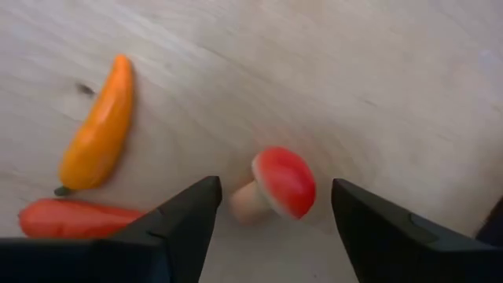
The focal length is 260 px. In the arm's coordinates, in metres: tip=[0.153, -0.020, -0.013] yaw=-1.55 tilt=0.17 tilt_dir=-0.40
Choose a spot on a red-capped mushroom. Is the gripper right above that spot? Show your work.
Red-capped mushroom: at (281, 189)
Where the gripper would land: (276, 186)
Error right in the picture: about -0.002 m
Error up in the picture: about 0.007 m
Picture right, in the arm's axes = (cos(yaw), sin(yaw)) = (cos(-1.55), sin(-1.55)) = (0.021, -1.000)
Picture up, in the arm's axes = (-sin(yaw), cos(yaw)) = (1.000, 0.021)
Move = error right * picture right + error up * picture up = -0.002 * (0.021, -1.000) + 0.007 * (1.000, 0.021) = (0.007, 0.002) m
Goal = tip + move = (0.153, -0.020) + (0.007, 0.002) = (0.160, -0.018) m
Length of the move = sqrt(0.007^2 + 0.002^2) = 0.007 m
Lined up (within 0.02 m)? 0.007 < 0.02, so yes
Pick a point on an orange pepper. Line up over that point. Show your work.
Orange pepper: at (93, 152)
Where the gripper would land: (276, 186)
Error right in the picture: about -0.066 m
Error up in the picture: about 0.019 m
Picture right, in the arm's axes = (cos(yaw), sin(yaw)) = (cos(-1.55), sin(-1.55)) = (0.021, -1.000)
Picture up, in the arm's axes = (-sin(yaw), cos(yaw)) = (1.000, 0.021)
Move = error right * picture right + error up * picture up = -0.066 * (0.021, -1.000) + 0.019 * (1.000, 0.021) = (0.018, 0.066) m
Goal = tip + move = (0.153, -0.020) + (0.018, 0.066) = (0.171, 0.046) m
Length of the move = sqrt(0.018^2 + 0.066^2) = 0.068 m
Lined up to begin with (within 0.02 m)? 0.068 >= 0.02, so no
